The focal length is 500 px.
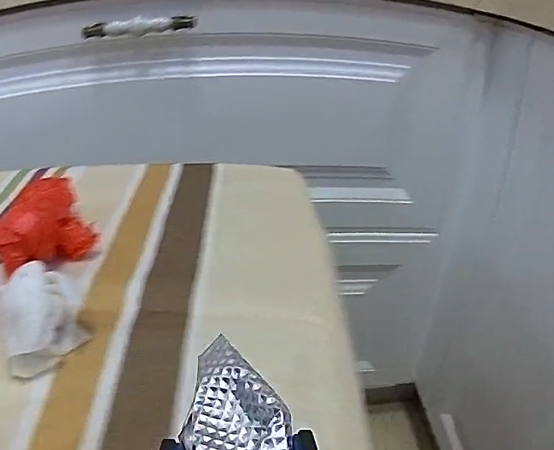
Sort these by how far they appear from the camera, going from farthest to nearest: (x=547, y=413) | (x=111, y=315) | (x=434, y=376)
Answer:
(x=434, y=376) > (x=547, y=413) > (x=111, y=315)

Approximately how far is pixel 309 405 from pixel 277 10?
1.430ft

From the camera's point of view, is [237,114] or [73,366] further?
[237,114]

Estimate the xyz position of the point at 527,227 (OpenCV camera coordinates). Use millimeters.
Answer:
(288, -10, 523)

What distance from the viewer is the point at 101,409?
0.19m

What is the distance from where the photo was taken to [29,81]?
0.50 m

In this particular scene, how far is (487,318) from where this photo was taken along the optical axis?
61.2 centimetres

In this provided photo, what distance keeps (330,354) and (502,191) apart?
440 mm

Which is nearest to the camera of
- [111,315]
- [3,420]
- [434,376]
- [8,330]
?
[3,420]

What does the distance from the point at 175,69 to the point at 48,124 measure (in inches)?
6.21

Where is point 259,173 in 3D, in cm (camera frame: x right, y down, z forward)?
(-1.4, -4.4, 42.3)

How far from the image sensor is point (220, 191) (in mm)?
386

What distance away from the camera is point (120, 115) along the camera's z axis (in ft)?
1.77

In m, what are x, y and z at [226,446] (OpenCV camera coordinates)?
(-0.012, 0.054, 0.113)

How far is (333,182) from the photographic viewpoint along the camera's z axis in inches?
24.82

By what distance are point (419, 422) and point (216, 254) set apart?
727 millimetres

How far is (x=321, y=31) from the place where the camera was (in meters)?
0.53

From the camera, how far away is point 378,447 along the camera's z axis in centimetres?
82.0

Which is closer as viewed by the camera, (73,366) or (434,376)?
(73,366)

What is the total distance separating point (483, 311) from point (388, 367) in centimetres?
24.3

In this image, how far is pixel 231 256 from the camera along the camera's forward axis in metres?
0.30

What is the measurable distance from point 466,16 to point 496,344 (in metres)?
0.41

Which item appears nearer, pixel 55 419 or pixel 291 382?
pixel 55 419
